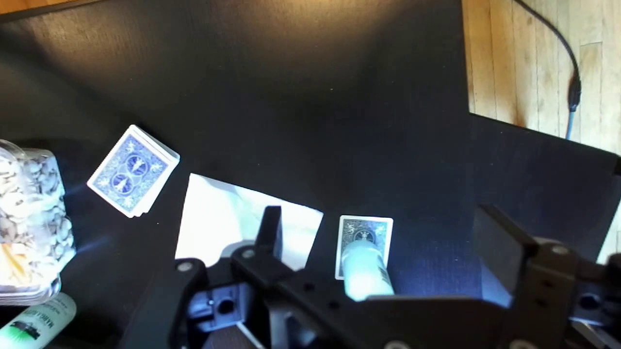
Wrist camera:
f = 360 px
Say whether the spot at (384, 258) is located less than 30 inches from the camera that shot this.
yes

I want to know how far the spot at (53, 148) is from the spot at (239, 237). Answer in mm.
241 millimetres

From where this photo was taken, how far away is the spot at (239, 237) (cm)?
43.6 centimetres

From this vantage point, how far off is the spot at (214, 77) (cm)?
39.1 centimetres

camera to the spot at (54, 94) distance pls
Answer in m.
0.403 metres

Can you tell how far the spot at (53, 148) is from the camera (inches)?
16.5 inches

